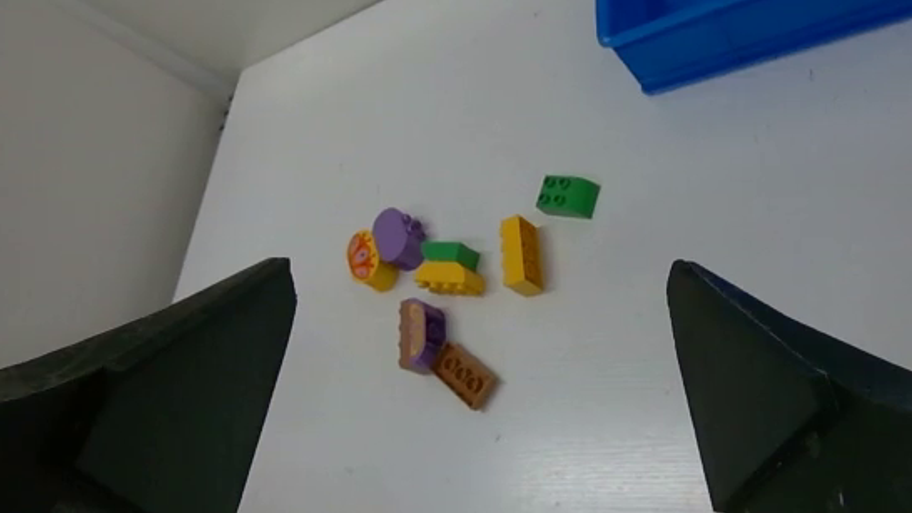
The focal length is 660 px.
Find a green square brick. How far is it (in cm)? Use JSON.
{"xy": [568, 196], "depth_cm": 56.6}
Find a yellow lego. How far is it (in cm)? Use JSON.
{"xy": [520, 251], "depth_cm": 55.5}
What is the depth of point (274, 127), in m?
0.929
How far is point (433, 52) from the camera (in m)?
0.793
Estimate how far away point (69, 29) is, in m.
0.930
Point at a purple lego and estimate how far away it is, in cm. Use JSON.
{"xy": [398, 234], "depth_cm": 64.7}
